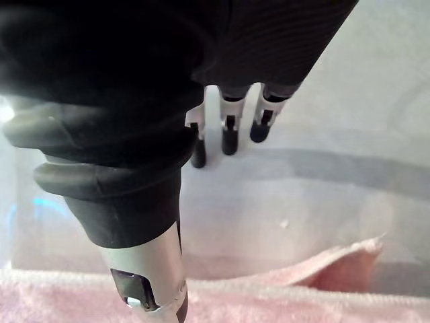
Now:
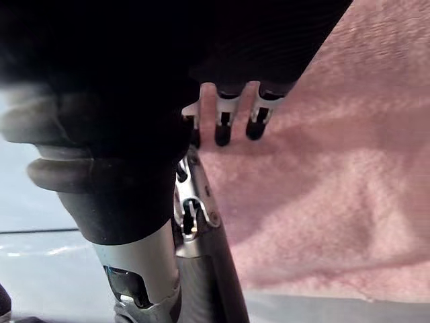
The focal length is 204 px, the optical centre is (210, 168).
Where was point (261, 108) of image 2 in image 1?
on the gripper
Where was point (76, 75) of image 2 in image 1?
on the gripper
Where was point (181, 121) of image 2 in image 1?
on the gripper
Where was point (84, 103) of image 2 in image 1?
on the gripper
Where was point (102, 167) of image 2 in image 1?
on the gripper
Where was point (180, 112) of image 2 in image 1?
on the gripper
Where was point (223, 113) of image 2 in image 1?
on the gripper
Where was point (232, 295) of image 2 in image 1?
out of view
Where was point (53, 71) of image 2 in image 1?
on the gripper
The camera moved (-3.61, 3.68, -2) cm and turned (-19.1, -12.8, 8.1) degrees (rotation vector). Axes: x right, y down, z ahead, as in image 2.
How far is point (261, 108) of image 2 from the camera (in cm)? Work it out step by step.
In image 1: it moves with the camera, so can't triangulate
Depth by eye ≈ 13.6 cm
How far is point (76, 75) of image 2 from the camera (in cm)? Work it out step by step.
In image 1: it moves with the camera, so can't triangulate
Depth by eye ≈ 4.6 cm
